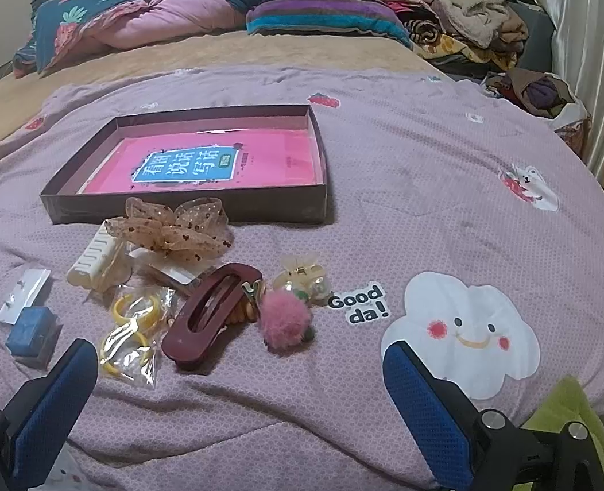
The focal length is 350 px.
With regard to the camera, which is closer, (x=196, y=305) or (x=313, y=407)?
(x=313, y=407)

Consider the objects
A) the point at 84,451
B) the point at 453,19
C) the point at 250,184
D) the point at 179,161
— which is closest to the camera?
the point at 84,451

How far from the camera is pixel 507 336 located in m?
0.251

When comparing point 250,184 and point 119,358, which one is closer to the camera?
point 119,358

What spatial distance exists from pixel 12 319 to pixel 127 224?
13.8 cm

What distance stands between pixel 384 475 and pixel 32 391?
21.9cm

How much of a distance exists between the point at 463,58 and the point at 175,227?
5.852ft

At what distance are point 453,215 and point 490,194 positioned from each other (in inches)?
3.19

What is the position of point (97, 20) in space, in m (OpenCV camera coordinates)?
(-0.738, -0.879, 0.981)

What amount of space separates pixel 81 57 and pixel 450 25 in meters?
1.729

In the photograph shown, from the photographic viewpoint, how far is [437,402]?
0.271 feet

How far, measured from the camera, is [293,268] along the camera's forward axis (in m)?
0.273

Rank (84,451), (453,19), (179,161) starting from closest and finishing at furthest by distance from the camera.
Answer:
(84,451) < (179,161) < (453,19)

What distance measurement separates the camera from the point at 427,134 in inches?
18.86

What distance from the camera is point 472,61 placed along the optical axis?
1.474m

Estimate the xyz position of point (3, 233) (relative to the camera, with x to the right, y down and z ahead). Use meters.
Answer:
(-0.345, -0.015, 0.303)

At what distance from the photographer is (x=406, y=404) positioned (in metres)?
0.101

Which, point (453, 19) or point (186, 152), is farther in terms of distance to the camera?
point (453, 19)

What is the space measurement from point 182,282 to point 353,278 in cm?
13.7

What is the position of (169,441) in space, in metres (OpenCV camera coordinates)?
(-0.082, 0.130, 0.194)

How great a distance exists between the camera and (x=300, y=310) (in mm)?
235

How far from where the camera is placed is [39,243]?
297 mm

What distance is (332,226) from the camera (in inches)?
12.95
